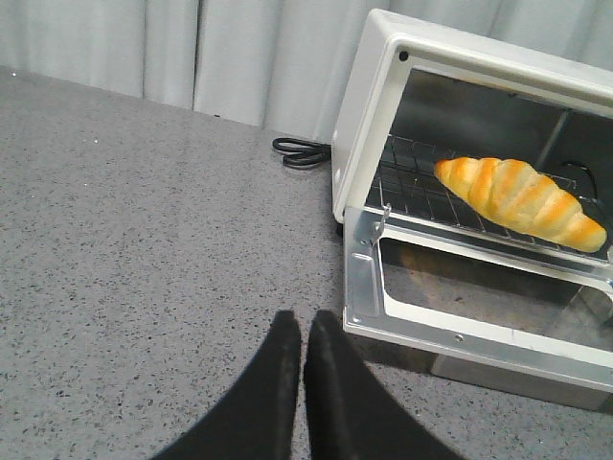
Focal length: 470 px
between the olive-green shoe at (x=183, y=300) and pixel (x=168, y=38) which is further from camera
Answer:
can't see any olive-green shoe
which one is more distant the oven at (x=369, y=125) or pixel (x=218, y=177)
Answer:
pixel (x=218, y=177)
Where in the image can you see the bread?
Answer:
(x=522, y=199)
